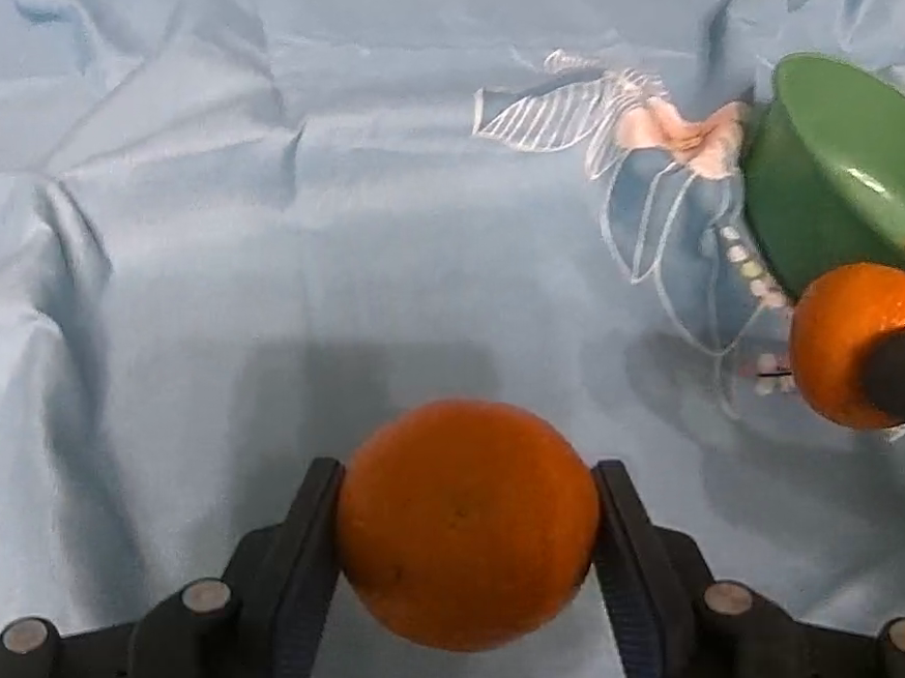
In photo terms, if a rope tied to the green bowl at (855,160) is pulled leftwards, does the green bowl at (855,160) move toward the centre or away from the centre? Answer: Toward the centre.
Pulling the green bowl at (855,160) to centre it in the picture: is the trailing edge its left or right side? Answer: Right.
